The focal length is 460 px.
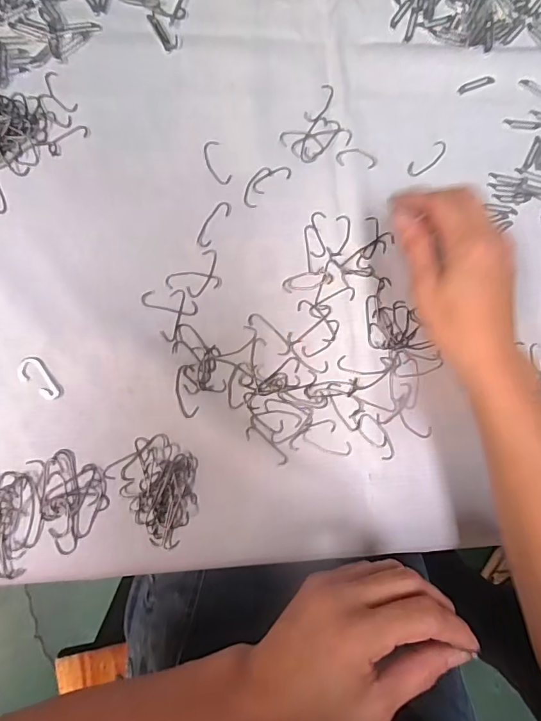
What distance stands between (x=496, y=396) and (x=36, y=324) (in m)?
0.324

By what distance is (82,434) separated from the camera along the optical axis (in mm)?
341

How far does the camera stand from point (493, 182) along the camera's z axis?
1.273 ft

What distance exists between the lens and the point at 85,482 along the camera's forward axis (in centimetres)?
34.0

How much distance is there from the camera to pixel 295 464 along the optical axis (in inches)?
13.92

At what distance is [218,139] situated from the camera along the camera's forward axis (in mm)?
369

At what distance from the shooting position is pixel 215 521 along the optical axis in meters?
0.347

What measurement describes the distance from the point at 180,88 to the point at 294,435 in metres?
0.294

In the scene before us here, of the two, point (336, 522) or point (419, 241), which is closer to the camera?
point (419, 241)

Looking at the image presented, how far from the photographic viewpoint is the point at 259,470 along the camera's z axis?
0.352m

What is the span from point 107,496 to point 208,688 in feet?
0.486

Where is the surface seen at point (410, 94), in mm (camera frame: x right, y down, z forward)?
(117, -223, 382)

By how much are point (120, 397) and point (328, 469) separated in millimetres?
169

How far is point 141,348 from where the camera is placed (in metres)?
0.349

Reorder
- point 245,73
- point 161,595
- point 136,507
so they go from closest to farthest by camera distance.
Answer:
1. point 136,507
2. point 245,73
3. point 161,595

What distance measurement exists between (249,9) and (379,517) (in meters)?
0.423

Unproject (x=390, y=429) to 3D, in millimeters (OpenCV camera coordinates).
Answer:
(96, 55, 365)

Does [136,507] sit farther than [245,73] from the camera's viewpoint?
No

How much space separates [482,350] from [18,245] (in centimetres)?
33.9

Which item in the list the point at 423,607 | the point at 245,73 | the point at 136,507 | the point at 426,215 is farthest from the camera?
the point at 245,73

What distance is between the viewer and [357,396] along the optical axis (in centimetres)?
36.4

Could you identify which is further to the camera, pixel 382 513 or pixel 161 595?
pixel 161 595

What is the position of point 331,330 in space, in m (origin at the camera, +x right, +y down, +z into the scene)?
(0.049, -0.024, 0.367)
